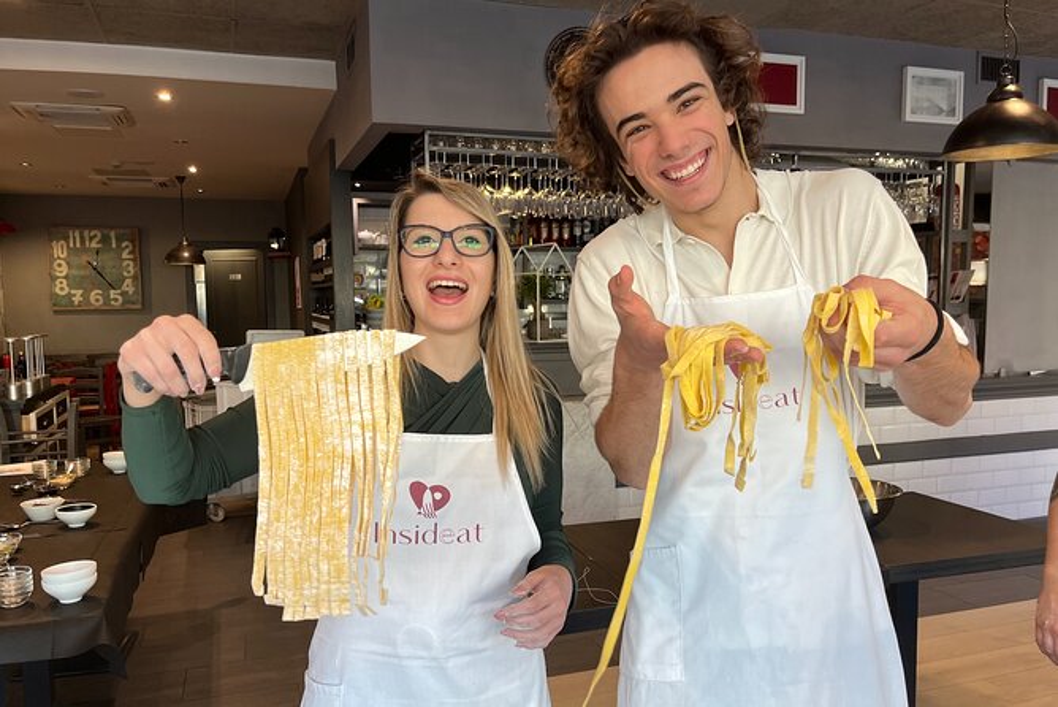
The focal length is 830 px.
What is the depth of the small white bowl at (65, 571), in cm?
216.0
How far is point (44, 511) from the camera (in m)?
2.850
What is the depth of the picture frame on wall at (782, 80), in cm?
524.2
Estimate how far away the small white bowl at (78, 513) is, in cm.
277.5
